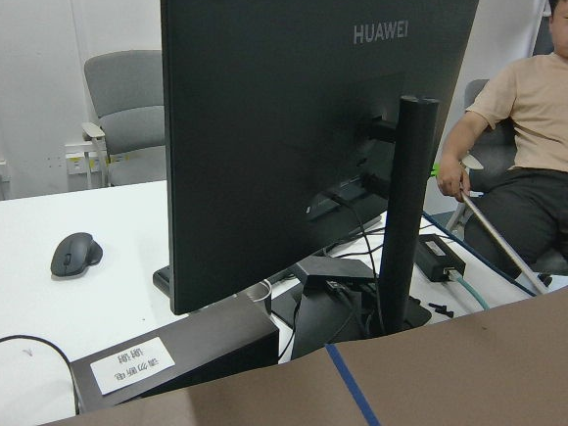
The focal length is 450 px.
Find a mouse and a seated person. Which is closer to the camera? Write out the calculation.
Mouse: at (74, 252), depth ≈ 75.4 cm
Seated person: at (539, 141), depth ≈ 148.1 cm
Depths: 75.4 < 148.1
Closer to the camera: mouse
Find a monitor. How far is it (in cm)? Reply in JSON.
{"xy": [313, 131], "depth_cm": 47.5}
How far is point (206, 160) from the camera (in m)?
0.399
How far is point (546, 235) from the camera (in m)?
1.314
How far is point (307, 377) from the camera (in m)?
0.436
